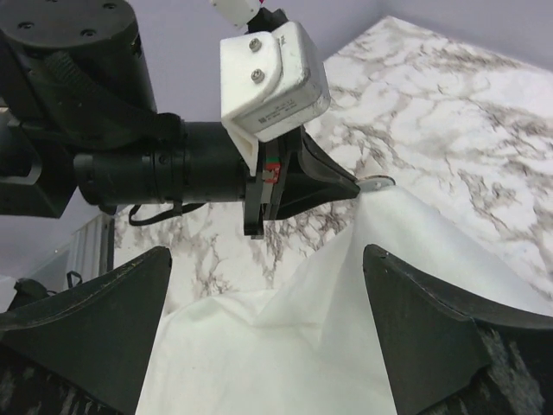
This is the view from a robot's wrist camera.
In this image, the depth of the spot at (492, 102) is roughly 42.9 centimeters.
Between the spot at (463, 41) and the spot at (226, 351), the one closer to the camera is the spot at (226, 351).
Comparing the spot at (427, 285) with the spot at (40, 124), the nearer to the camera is the spot at (427, 285).
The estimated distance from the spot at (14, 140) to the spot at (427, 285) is 21.6 centimeters.
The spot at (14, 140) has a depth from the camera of 18.4 centimeters.
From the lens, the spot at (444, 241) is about 26.2 centimeters away.
